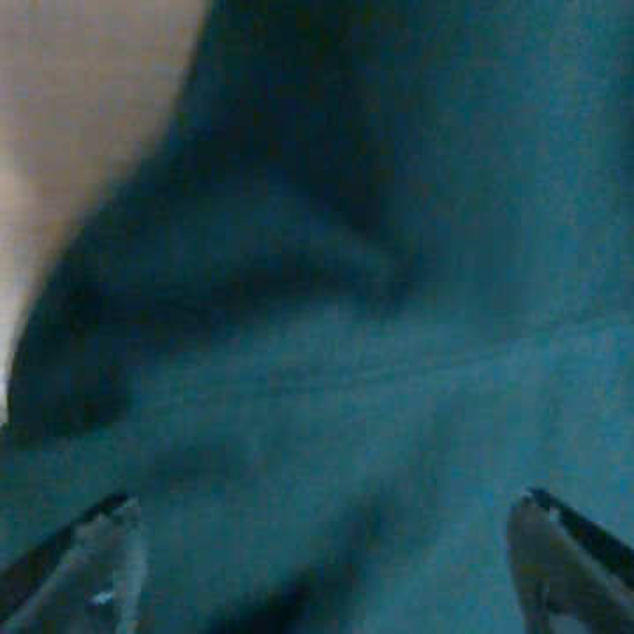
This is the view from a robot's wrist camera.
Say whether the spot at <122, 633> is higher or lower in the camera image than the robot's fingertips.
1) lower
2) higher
1)
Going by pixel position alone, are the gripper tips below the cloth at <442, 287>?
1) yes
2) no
1)
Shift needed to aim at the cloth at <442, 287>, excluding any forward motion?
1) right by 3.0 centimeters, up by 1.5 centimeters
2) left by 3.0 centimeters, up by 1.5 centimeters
1)
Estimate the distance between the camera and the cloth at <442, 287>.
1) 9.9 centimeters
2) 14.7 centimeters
2)
